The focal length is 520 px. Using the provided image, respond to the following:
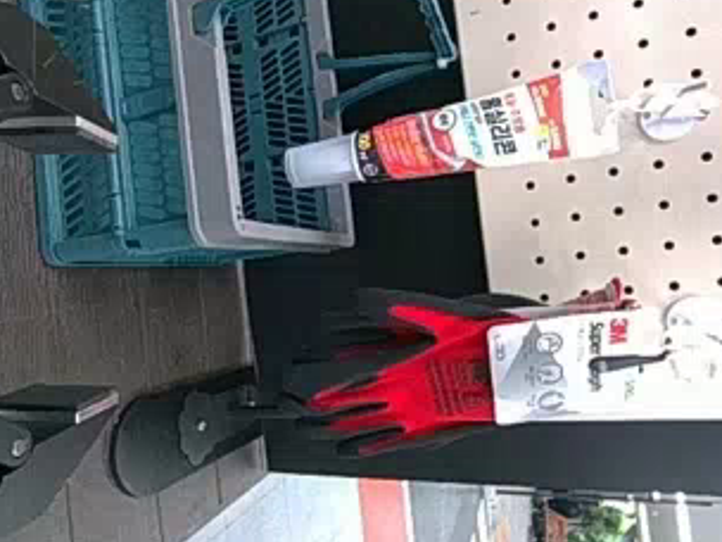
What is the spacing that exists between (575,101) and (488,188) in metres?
0.123

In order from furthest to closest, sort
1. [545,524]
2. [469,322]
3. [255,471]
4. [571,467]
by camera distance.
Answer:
[545,524], [255,471], [571,467], [469,322]

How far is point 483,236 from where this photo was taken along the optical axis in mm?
424

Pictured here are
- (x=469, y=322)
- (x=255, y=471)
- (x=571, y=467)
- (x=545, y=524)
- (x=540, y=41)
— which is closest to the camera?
(x=469, y=322)

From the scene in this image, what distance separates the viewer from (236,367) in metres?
0.540

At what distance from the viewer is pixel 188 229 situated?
302 mm

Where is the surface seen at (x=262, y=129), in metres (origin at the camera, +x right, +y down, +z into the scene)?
(-0.096, -0.138, 0.497)

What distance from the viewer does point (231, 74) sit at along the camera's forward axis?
1.668 ft

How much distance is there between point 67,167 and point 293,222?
197mm

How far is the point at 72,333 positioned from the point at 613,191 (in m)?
0.407

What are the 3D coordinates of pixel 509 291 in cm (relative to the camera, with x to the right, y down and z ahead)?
(11.7, 1.6, 41.5)

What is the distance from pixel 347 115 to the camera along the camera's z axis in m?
0.494

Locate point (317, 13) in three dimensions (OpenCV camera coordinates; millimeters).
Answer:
(-42, -244, 481)

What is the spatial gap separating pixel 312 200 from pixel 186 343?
0.581 feet

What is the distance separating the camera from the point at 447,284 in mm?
463

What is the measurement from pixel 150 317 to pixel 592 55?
16.01 inches

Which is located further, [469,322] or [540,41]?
[540,41]

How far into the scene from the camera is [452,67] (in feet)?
1.446

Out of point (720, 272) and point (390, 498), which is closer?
point (720, 272)

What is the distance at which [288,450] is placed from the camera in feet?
1.845

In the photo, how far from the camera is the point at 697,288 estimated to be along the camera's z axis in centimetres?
37.2

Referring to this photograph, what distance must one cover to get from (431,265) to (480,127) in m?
0.175
